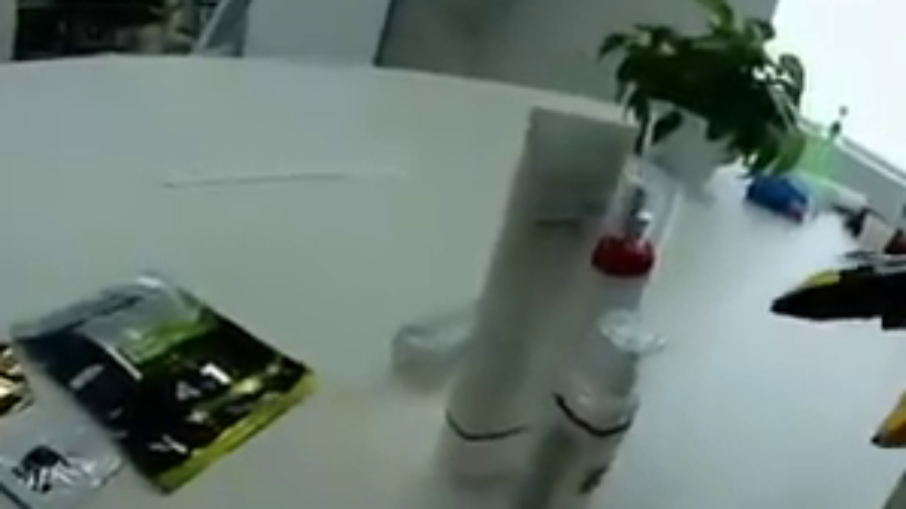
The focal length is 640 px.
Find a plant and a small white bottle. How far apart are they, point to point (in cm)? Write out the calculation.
Plant: at (719, 77), depth ≈ 96.8 cm
Small white bottle: at (592, 410), depth ≈ 24.9 cm
Offset in the image plane ≈ 58.3 cm
Depth offset = 96.8 - 24.9 = 71.9 cm
Distance = √(offset in the image plane² + depth offset²) = √(58.3² + 71.9²) = 92.6 cm
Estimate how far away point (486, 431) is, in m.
0.303
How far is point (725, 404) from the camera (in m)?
0.472
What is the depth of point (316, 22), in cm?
267.4
